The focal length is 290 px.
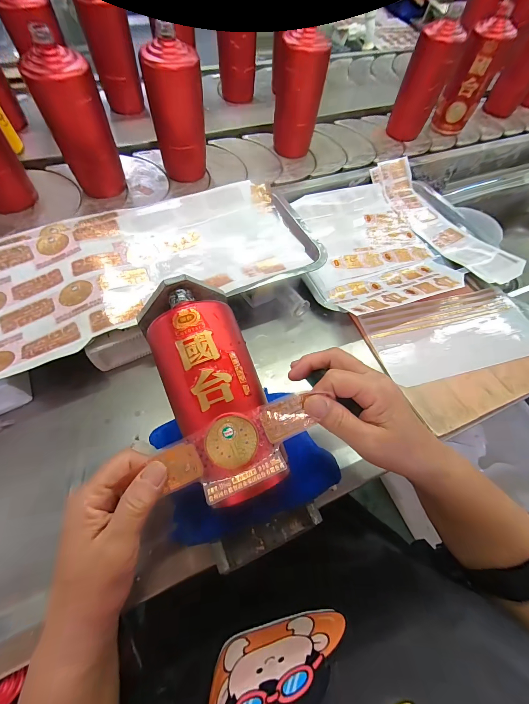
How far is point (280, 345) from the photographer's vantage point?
0.407 meters

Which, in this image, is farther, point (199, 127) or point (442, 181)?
point (442, 181)

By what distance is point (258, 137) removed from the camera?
62.2 centimetres

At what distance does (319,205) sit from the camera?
550 mm

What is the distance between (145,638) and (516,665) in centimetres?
45.9

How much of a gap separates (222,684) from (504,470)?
100.0 centimetres

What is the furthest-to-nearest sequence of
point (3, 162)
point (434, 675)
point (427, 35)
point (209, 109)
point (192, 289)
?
1. point (209, 109)
2. point (427, 35)
3. point (3, 162)
4. point (192, 289)
5. point (434, 675)

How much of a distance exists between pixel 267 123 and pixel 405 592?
31.30 inches

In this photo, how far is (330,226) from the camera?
534mm

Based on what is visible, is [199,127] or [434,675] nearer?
[434,675]

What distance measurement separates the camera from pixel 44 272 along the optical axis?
0.380 metres

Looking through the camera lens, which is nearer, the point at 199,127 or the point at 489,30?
the point at 199,127

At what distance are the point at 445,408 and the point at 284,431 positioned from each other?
0.246 m

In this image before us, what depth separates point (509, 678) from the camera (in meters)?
0.161

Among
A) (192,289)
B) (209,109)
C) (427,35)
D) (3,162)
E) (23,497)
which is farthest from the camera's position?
(209,109)

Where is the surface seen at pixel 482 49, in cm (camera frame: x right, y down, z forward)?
(41.1, -57.2, 55.0)

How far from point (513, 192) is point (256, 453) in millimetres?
818

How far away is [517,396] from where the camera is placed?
37.3 centimetres

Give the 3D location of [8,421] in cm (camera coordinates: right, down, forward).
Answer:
(-29.5, 8.1, 33.5)

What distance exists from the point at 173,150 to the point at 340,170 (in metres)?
0.319

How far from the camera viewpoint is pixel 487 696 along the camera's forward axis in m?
0.156

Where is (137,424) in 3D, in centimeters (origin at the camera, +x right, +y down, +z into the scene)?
(-15.1, 8.6, 34.7)

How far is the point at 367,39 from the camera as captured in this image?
0.944 m
